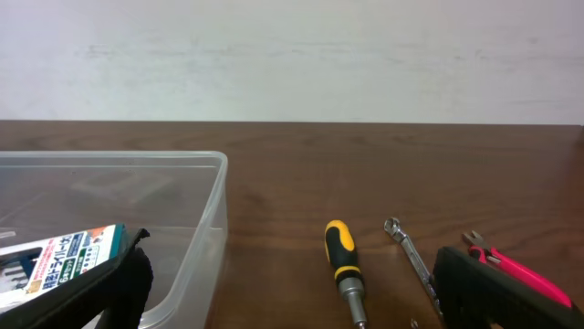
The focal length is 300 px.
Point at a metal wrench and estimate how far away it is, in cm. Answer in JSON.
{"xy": [392, 228], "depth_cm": 33.9}
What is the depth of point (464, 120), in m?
0.596
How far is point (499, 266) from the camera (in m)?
0.291
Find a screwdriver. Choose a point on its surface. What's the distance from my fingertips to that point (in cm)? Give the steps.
Where the fingertips would meet: at (288, 272), depth ≈ 9.5 cm
Screwdriver: at (339, 243), depth ≈ 28.8 cm
Ahead = object depth − fingertip depth = 28.8 − 9.5 = 19.3 cm
Right of the fingertips ≈ 4.9 cm
Down from the fingertips ≈ 4.3 cm
Straight-line distance = √(ahead² + right² + down²) = √(19.3² + 4.9² + 4.3²) = 20.4 cm
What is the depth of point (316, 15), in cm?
51.3
